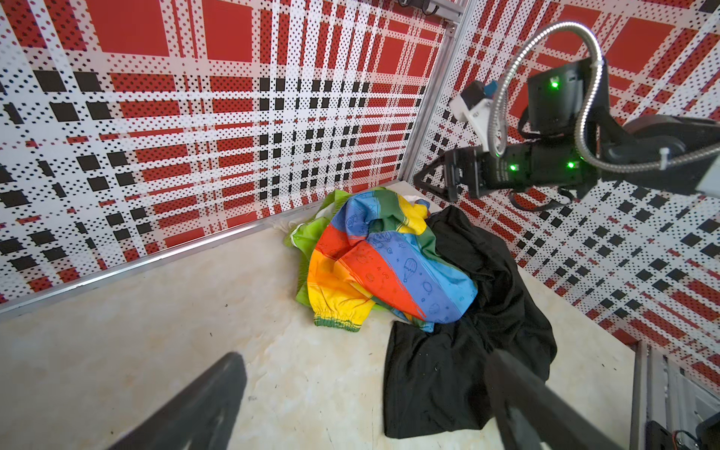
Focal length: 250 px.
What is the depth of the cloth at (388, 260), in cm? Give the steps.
True size ≈ 20.2 cm
Edges: (382, 189), (393, 308)
Size in the image = sqrt((393 - 382)^2 + (308 - 189)^2) = 120 px
Depth = focal length * true size / size in the image = 250 * 20.2 / 120 = 42.1 cm
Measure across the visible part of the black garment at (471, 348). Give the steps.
True size ≈ 35.5 cm
Edges: (445, 430), (505, 243)
Size in the image = sqrt((505 - 445)^2 + (430 - 243)^2) = 196 px
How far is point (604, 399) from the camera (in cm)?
46.0
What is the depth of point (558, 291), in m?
0.684
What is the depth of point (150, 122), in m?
0.375
